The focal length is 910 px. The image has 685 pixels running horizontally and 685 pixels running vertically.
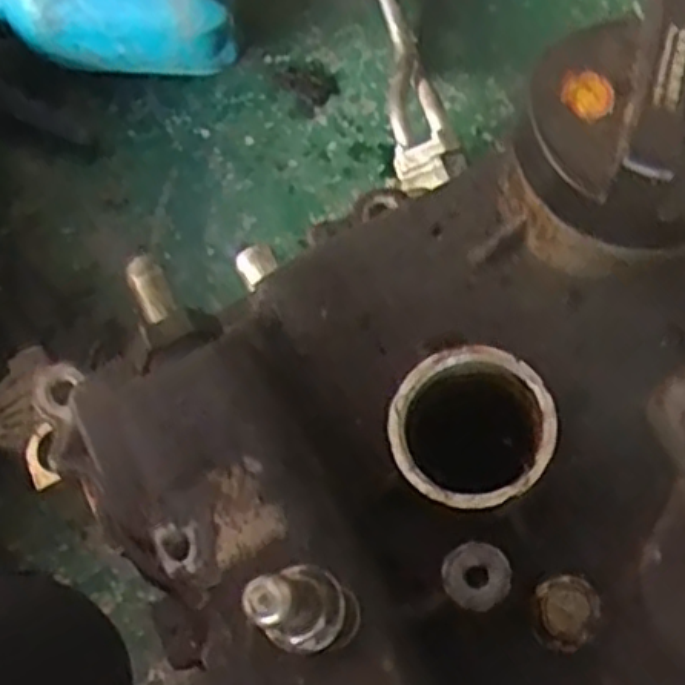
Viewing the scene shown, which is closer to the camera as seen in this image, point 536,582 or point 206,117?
point 536,582

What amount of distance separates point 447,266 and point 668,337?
2.20 inches

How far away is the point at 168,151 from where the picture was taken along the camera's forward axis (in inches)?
35.75

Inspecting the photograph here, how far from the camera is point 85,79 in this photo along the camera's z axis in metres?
0.882

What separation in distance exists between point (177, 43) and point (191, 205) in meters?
0.141

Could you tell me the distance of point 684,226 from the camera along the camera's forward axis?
0.202 metres

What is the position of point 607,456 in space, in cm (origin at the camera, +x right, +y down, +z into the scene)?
(6.1, 2.6, 20.5)

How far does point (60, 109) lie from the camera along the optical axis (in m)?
0.871

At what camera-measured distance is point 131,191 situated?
91.0 cm

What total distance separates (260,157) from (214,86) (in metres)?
0.078

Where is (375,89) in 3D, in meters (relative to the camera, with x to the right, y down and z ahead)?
(0.035, -0.251, 0.960)

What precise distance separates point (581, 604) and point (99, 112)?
0.795 m

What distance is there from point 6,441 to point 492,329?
63.0 cm

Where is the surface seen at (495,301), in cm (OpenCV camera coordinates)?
(3.8, -1.0, 22.7)

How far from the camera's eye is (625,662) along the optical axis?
18.9cm

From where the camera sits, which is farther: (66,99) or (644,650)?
(66,99)

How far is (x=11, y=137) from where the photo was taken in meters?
0.846

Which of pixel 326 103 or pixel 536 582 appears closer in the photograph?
pixel 536 582

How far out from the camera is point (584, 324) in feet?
0.724

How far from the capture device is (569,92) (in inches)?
8.14

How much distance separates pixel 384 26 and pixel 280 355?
0.777 meters
